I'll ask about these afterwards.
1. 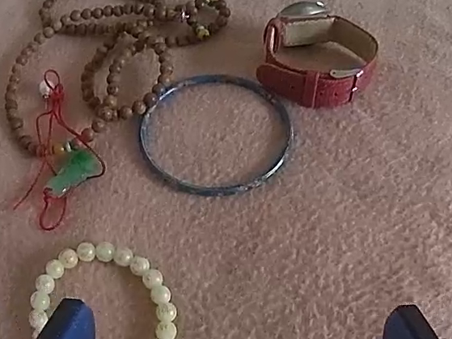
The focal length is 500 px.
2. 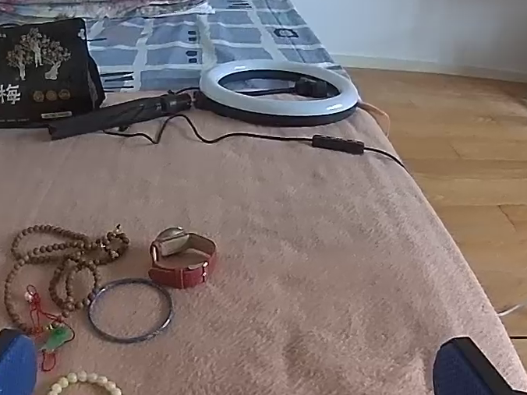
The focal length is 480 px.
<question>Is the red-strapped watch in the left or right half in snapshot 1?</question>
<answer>right</answer>
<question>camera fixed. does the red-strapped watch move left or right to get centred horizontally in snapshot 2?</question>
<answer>right</answer>
